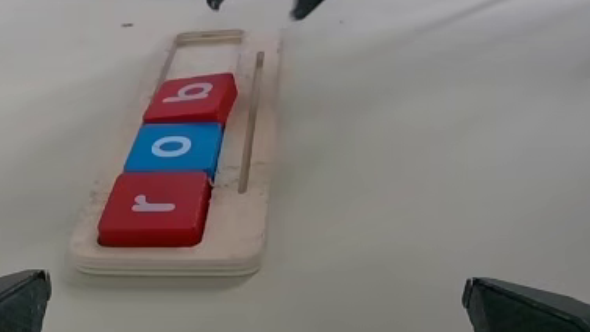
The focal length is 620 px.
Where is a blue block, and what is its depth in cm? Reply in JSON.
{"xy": [168, 147], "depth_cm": 23.2}
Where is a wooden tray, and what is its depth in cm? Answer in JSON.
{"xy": [230, 249], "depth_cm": 19.4}
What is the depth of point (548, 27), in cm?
30.6
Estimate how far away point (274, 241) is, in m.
0.202
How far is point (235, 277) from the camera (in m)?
0.191
